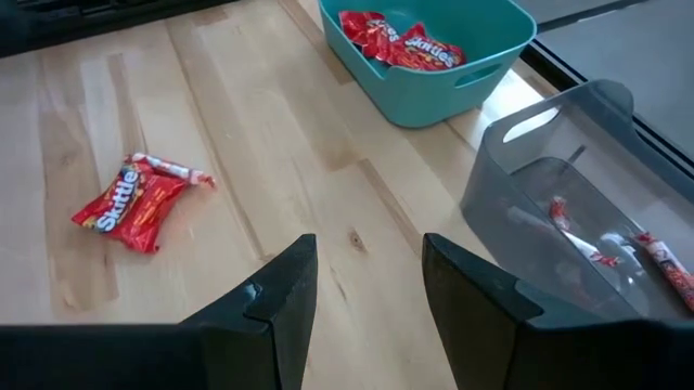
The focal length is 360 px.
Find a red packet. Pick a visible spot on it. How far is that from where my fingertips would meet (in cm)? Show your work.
Where the fingertips would meet: at (379, 254), depth ≈ 10.9 cm
Red packet: at (126, 215), depth ≈ 26.6 cm
Ahead = object depth - fingertip depth = 26.6 - 10.9 = 15.7 cm
Right of the fingertips ≈ -17.6 cm
Down from the fingertips ≈ -0.2 cm
Total distance = sqrt(ahead^2 + right^2 + down^2) = sqrt(15.7^2 + (-17.6)^2 + (-0.2)^2) = 23.6 cm
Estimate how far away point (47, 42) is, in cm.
39.1
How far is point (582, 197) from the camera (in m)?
0.299
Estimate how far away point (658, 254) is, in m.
0.261
